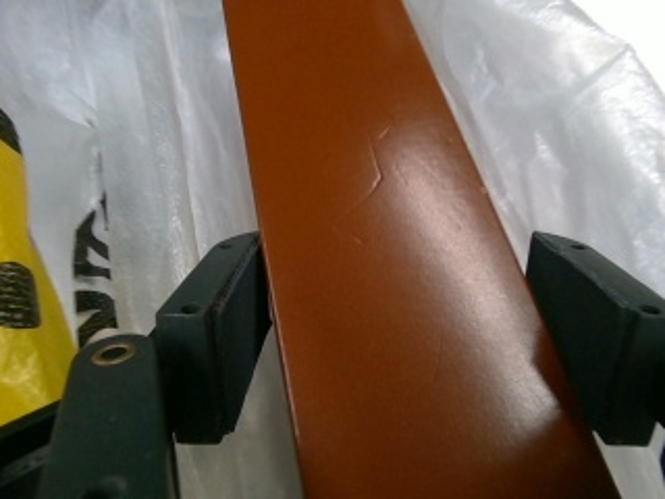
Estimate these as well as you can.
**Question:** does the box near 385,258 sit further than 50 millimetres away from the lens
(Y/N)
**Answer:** Y

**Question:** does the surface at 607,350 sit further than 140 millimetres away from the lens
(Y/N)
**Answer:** N

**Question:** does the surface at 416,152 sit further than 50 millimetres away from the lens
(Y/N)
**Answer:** Y

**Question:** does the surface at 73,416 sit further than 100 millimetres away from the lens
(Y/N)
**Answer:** N

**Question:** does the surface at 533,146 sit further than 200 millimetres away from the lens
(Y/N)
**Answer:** N

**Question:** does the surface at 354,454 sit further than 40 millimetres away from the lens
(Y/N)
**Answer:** Y

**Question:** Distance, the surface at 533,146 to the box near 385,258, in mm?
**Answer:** 115

